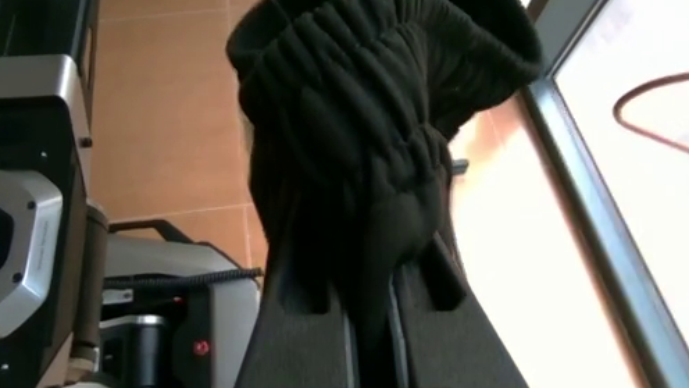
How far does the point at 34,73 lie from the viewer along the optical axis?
0.391 metres

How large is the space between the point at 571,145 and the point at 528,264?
1.332 feet

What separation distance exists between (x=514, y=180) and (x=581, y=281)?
0.336 meters

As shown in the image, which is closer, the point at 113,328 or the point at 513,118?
the point at 113,328

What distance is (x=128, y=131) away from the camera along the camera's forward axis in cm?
134.6

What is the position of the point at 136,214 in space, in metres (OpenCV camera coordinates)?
(-0.586, 0.059, 1.230)

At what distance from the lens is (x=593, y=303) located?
1246 mm

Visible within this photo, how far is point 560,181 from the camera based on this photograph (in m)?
1.396

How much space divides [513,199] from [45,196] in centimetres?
125.4

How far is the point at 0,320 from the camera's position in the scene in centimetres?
31.5

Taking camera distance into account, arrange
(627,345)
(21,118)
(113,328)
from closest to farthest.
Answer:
(21,118) < (113,328) < (627,345)

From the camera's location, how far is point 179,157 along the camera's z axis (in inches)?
51.90

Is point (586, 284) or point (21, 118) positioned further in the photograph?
point (586, 284)

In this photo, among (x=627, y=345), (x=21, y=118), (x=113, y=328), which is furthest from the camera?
(x=627, y=345)

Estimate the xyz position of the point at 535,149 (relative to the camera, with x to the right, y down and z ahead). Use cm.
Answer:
(59.7, -14.0, 144.0)

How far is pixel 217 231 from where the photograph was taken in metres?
1.231

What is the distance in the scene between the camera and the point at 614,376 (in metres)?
1.172

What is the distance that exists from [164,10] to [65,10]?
4.261 ft

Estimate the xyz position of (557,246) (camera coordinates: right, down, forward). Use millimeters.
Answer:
(604, 150, 1309)

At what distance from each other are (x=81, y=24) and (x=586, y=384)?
4.306ft

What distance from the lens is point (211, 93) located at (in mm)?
1426

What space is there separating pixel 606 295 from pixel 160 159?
1324 mm

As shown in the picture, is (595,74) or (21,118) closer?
(21,118)
